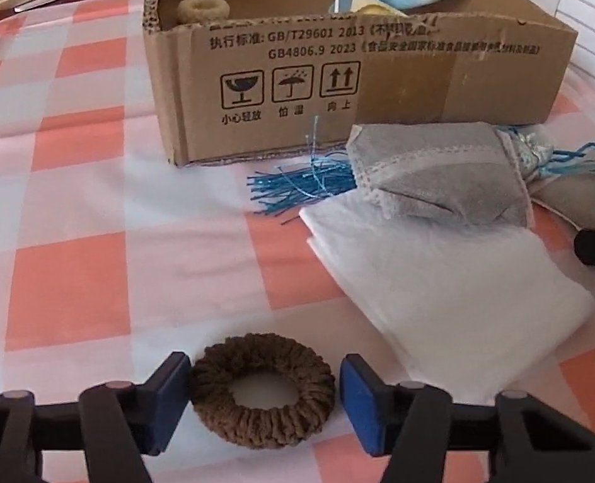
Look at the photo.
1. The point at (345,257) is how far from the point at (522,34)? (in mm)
169 millimetres
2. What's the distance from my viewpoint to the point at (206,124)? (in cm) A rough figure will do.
The point at (206,124) sits about 22 centimetres away.
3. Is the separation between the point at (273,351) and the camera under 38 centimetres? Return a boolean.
True
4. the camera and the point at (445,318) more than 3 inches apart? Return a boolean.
True
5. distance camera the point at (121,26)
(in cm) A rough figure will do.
About 36 centimetres from the camera.
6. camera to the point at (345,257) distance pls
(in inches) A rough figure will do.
Estimated at 8 inches.
